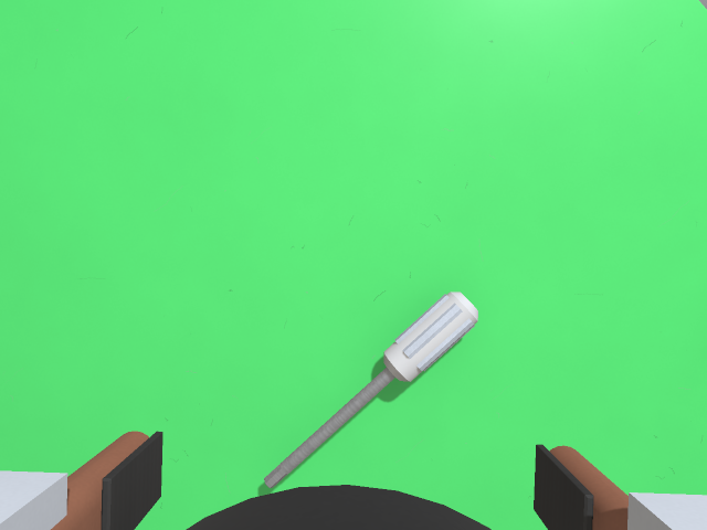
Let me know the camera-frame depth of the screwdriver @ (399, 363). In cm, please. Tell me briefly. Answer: The screwdriver @ (399, 363) sits 21.0 cm from the camera.
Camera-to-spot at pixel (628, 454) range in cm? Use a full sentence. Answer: The camera is separated from the spot at pixel (628, 454) by 22.9 cm.
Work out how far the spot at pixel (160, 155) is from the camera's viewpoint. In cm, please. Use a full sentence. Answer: The range from the camera to the spot at pixel (160, 155) is 22.2 cm.
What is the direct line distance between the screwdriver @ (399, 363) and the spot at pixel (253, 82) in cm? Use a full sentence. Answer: The estimated distance from the spot at pixel (253, 82) to the screwdriver @ (399, 363) is 13.4 cm.
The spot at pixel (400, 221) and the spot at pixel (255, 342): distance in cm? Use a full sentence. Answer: Between the spot at pixel (400, 221) and the spot at pixel (255, 342), the distance is 8.3 cm.
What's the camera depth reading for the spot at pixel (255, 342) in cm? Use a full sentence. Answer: The spot at pixel (255, 342) lies at roughly 22.8 cm from the camera.
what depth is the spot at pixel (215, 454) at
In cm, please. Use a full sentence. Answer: Relative to the camera, the spot at pixel (215, 454) sits at a depth of 23.2 cm.
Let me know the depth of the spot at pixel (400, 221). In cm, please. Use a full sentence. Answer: The spot at pixel (400, 221) appears at a camera distance of 22.3 cm.
